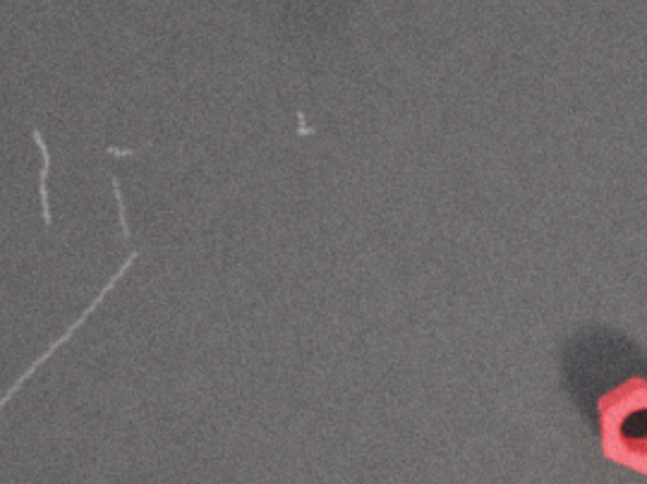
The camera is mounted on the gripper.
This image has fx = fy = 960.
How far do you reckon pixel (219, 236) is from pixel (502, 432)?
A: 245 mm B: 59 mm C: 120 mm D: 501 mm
B: 59 mm
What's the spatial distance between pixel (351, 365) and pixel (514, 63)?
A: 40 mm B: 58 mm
B: 58 mm
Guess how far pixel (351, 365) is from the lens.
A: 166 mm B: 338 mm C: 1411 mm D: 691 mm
A: 166 mm
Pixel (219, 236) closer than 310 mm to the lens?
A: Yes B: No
A: Yes
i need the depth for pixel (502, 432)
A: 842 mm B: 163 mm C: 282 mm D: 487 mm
B: 163 mm
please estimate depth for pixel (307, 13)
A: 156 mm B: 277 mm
A: 156 mm
